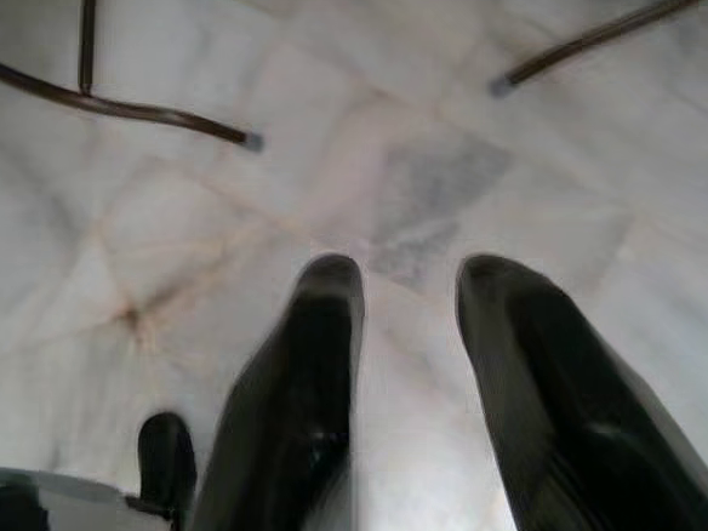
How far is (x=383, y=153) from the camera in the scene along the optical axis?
737 mm

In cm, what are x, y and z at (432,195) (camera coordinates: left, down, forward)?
(-11.4, -10.2, 71.1)

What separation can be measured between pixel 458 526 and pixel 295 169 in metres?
0.532

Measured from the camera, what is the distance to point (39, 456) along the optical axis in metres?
0.657

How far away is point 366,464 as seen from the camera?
632 mm

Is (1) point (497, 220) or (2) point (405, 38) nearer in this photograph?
(1) point (497, 220)

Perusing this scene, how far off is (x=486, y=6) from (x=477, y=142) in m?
0.272

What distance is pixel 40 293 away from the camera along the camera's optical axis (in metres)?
0.713

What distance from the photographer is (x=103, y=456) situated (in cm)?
65.1

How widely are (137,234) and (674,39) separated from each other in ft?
3.077

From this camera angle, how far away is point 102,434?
65.7 centimetres

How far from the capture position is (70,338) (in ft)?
2.258

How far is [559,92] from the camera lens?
0.786 m

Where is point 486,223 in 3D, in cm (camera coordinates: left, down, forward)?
(-18.9, -6.0, 69.7)

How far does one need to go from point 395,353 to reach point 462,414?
0.115m

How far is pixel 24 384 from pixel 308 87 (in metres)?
0.606

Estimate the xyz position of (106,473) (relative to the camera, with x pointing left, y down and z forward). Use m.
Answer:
(0.327, 0.274, 0.646)

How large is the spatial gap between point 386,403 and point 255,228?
1.003 ft

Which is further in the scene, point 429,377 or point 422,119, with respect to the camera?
point 422,119

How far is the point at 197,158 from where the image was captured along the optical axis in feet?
2.461
